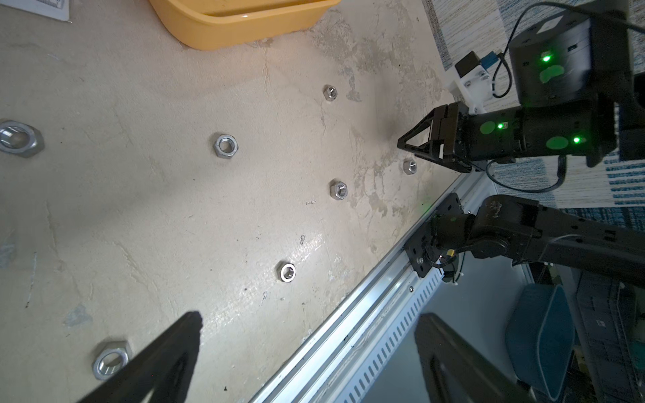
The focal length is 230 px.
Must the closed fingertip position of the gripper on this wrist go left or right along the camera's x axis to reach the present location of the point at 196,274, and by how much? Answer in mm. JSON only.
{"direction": "left", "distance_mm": 123}

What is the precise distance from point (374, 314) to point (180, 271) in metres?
0.285

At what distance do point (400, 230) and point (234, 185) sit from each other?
0.295m

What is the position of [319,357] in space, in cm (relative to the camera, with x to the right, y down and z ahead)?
(0.9, 20.5, 30.5)

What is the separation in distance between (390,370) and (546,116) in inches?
15.28

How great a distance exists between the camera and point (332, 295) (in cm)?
32.2

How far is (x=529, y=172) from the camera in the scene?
0.556m

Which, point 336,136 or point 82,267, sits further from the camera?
point 336,136

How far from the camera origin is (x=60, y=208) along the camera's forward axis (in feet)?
0.625

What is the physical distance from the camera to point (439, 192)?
1.571 ft

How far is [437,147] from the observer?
12.88 inches

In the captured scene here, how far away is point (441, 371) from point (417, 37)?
57.6cm

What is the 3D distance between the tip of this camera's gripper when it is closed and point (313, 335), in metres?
0.242

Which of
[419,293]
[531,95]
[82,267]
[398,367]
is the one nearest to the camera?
[82,267]

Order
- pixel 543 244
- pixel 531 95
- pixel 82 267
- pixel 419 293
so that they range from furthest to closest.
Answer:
pixel 419 293, pixel 543 244, pixel 531 95, pixel 82 267

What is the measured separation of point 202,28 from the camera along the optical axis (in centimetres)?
21.0

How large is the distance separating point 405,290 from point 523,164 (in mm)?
455

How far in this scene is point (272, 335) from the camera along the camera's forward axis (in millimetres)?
274

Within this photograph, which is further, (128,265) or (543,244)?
(543,244)

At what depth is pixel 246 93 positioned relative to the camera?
11.02 inches

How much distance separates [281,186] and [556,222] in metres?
0.382

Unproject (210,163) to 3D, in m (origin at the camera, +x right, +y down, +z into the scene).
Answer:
(-0.114, -0.034, 0.253)

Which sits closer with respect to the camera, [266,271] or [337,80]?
[266,271]

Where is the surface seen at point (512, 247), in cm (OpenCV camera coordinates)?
(29.5, 7.2, 33.3)

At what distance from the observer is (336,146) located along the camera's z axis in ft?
1.132

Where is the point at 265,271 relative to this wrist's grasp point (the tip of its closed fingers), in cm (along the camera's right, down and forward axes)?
(-5.8, 3.6, 18.0)

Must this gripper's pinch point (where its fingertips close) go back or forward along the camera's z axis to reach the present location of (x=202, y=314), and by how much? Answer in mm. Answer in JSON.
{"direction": "forward", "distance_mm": 142}
